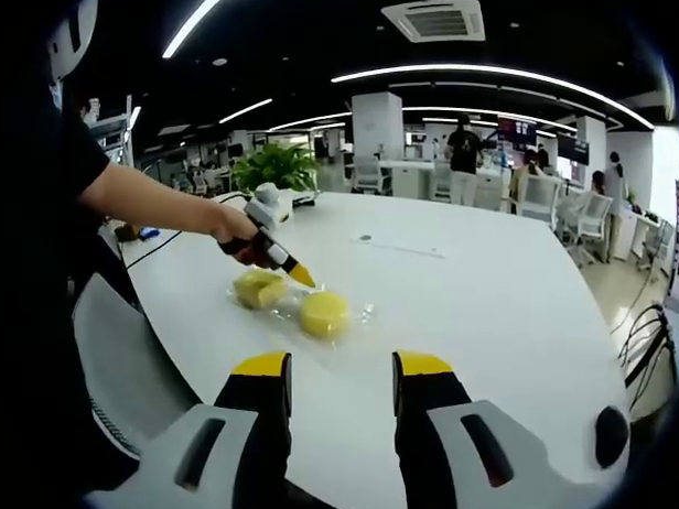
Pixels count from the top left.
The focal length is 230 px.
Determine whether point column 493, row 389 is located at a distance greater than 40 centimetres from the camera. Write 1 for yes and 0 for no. 0
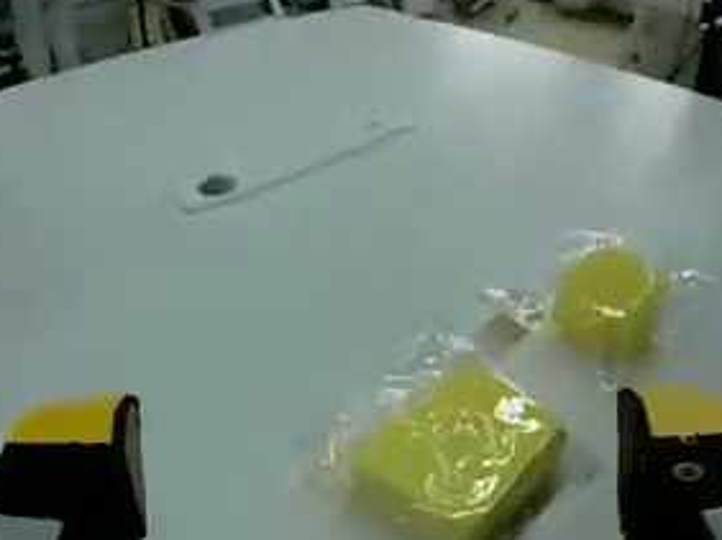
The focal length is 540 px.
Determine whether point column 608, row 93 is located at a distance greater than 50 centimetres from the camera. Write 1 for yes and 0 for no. 1
